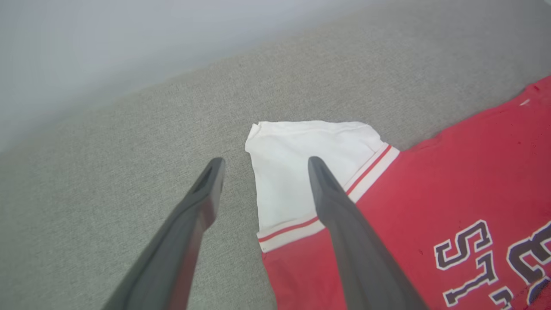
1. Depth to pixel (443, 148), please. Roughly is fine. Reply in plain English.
From the look of it, pixel (443, 148) is 23 centimetres from the camera.
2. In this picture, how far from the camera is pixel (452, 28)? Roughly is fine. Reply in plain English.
From the viewpoint of this photo, pixel (452, 28) is 33 centimetres away.
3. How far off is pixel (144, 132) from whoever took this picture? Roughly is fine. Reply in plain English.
Along the camera's viewing axis, pixel (144, 132) is 26 centimetres out.
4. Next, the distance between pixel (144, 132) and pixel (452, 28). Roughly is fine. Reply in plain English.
The direct distance between pixel (144, 132) and pixel (452, 28) works out to 49 centimetres.
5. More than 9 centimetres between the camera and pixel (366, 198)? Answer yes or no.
yes
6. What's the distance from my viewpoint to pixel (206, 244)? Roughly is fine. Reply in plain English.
Pixel (206, 244) sits 20 centimetres from the camera.
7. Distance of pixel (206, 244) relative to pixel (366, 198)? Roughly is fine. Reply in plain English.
The distance of pixel (366, 198) from pixel (206, 244) is about 17 centimetres.
